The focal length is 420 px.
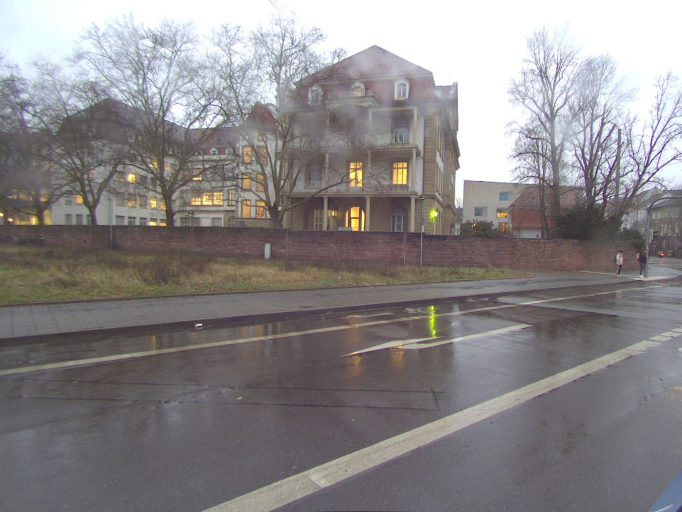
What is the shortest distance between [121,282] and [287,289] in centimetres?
453

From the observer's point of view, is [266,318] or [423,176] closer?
[266,318]

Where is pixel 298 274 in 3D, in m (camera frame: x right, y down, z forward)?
(-1.55, 0.66, 15.88)

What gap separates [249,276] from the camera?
14.3 m

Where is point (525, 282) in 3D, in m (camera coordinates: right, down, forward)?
(8.04, 1.11, 18.03)

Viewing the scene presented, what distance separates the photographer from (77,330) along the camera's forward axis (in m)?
7.27

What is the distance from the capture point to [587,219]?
31.3 meters

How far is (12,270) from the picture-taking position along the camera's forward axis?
44.0ft

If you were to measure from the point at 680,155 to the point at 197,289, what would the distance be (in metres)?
36.0

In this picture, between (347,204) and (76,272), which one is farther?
(347,204)

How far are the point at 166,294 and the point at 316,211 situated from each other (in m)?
33.4

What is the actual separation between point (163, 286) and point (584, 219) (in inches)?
1213

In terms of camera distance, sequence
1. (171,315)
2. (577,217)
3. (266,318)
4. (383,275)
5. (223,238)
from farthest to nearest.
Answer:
(223,238)
(577,217)
(383,275)
(266,318)
(171,315)

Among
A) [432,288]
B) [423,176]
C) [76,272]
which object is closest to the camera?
[76,272]

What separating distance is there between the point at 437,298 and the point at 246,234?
79.6 ft

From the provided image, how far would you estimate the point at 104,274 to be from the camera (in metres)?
12.9

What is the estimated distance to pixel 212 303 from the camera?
1012 cm

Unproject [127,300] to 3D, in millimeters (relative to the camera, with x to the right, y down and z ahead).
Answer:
(-4935, 986, 10115)

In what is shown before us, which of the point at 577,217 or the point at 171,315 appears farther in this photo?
the point at 577,217

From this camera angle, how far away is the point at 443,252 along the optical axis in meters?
30.2

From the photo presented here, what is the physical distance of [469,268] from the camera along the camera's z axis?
2453cm

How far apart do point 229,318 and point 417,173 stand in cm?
3645

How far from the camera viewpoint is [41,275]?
1250 cm
